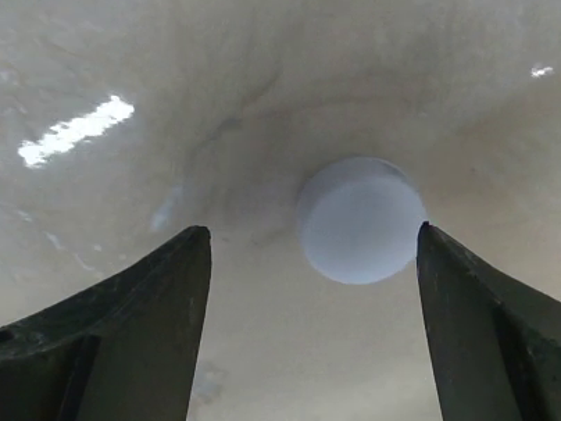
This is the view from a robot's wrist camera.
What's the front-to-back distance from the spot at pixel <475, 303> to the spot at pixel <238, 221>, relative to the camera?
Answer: The spot at pixel <238, 221> sits 8.0cm further back.
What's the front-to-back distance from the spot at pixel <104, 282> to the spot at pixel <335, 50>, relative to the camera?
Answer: The spot at pixel <335, 50> sits 4.4cm further back.
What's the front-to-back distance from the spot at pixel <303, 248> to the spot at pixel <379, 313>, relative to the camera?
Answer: The spot at pixel <379, 313> sits 2.9cm further back.
